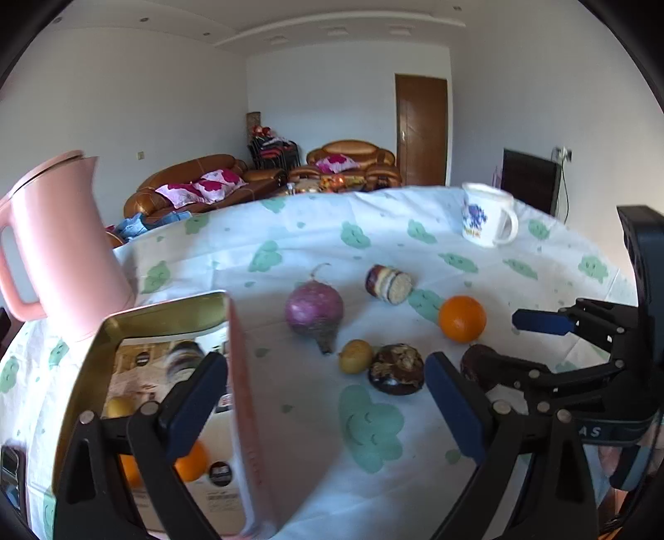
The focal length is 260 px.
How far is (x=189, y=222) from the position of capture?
14.53 inches

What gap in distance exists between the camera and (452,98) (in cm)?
294.4

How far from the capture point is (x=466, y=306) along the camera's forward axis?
0.20 meters

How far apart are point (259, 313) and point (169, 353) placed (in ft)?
0.36

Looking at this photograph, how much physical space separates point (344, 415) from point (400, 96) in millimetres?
4537

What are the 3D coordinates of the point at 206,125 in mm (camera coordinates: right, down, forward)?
(-1698, -2279, 2828)

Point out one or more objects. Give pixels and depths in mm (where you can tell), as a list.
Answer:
- small yellow fruit (355, 362): 181 mm
- pink tin (244, 416): 136 mm
- purple root (314, 310): 204 mm
- striped roll (388, 283): 250 mm
- pink kettle (62, 249)

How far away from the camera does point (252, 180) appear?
3.14m

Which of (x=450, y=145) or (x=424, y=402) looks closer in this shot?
(x=424, y=402)

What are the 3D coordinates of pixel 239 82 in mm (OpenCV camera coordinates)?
(-1500, -3550, 3230)

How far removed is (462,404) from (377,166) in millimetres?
3693

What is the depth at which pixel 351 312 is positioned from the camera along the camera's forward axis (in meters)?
0.26

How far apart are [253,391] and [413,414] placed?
122 millimetres

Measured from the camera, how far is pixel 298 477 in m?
0.12

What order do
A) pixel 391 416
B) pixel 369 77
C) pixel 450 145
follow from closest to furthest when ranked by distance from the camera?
pixel 391 416 → pixel 369 77 → pixel 450 145

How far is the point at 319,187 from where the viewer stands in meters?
2.10

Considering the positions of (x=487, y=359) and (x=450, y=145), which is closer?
(x=487, y=359)

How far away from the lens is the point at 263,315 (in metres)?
0.26
